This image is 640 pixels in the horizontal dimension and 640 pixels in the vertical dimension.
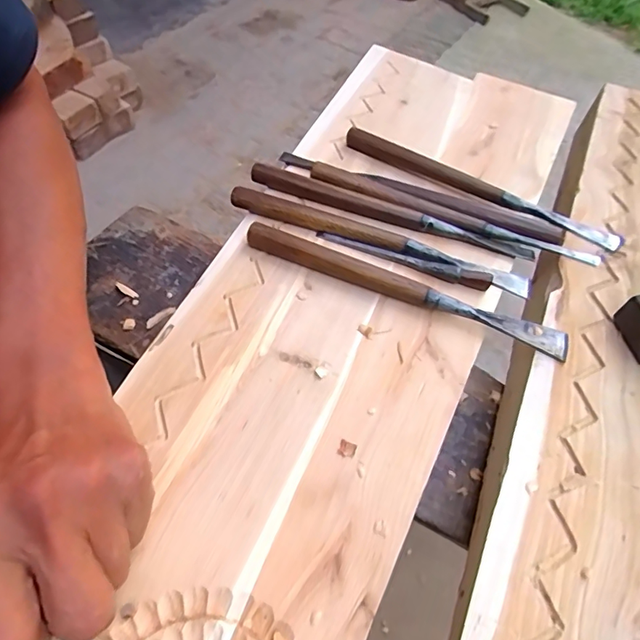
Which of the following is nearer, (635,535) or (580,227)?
(635,535)

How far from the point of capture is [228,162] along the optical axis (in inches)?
53.65

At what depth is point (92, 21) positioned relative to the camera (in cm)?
131.5

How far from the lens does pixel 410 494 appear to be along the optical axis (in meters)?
0.272

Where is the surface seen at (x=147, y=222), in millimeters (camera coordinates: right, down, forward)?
(-175, -98, 474)

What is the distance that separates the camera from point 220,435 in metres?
0.288

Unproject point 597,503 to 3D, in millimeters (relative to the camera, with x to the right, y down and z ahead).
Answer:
(164, 109, 270)

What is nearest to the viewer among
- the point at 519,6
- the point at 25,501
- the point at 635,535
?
the point at 25,501

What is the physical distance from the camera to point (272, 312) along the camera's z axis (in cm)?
34.2

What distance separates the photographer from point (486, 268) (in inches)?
14.91

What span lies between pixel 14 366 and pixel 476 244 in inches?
13.58

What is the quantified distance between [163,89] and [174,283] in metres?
1.380

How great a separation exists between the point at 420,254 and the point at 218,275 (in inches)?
6.35

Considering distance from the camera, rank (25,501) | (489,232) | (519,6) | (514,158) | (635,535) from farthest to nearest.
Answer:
(519,6), (514,158), (489,232), (635,535), (25,501)

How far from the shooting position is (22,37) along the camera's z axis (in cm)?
29.7

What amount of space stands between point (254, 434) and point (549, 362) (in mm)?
211

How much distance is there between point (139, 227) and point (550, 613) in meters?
0.455

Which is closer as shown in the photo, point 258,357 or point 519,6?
point 258,357

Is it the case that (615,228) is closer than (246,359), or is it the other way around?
(246,359)

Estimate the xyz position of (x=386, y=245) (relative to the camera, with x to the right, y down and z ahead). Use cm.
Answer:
(5.4, -6.1, 37.8)

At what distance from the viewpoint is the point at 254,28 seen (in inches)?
73.94

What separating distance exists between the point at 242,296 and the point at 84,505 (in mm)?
184

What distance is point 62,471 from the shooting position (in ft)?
0.649
